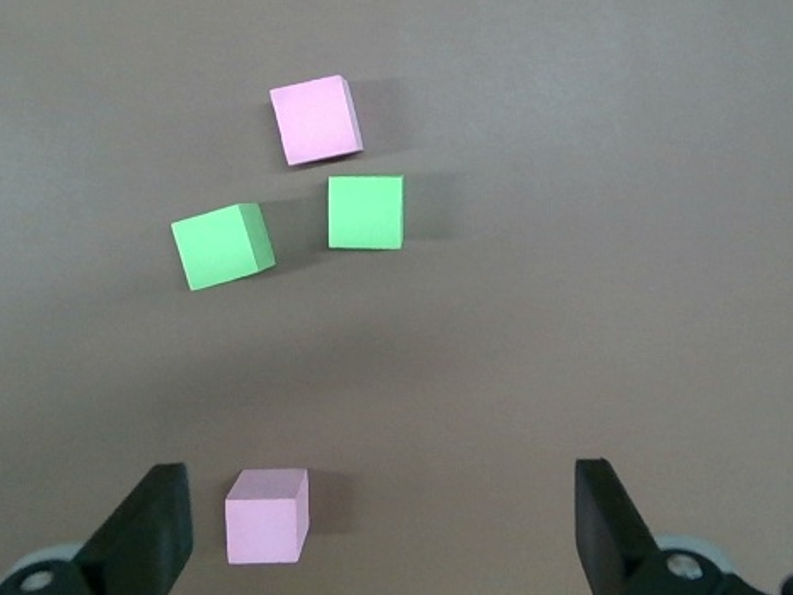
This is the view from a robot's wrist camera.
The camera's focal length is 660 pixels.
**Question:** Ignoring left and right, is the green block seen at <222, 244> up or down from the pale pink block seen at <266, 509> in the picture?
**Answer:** Up.

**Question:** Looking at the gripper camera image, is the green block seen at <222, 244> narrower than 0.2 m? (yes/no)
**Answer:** Yes.

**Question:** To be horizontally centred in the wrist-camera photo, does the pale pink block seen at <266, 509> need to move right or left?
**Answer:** Right.

